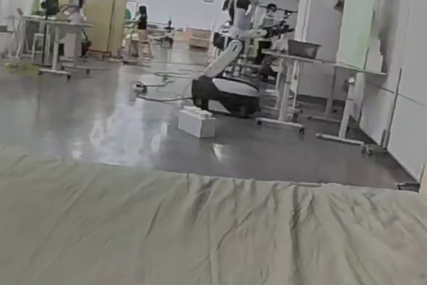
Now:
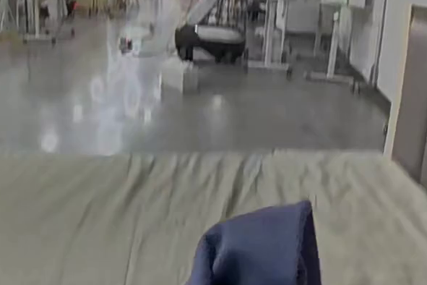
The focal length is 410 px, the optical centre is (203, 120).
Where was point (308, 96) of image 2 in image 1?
[320, 154]
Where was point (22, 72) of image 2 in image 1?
[33, 103]
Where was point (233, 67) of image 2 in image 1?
[247, 121]
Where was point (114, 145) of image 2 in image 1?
hidden
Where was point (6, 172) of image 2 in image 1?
[62, 174]
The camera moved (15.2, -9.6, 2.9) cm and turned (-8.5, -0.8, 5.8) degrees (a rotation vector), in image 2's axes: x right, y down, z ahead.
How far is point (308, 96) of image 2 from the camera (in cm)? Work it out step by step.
In image 1: (320, 154)
Lens distortion: small
With the camera's turn undone = (320, 154) rotated by (8.5, 0.8, -5.8) degrees = (326, 81)
Parallax in x = 326 - 308 = 18 px
Pixels from centre = 326 - 203 = 123 px
Depth = (focal length * move right - pixels from centre * move ahead) / parallax = (410 * 15.2 - 123 * 2.9) / 18 = (6232 - 356.7) / 18 = 5875.3 / 18 = 326.4 cm
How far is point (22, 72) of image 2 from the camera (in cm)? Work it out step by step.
In image 1: (33, 103)
Lens distortion: too large to triangulate
Depth ~ 375.3 cm
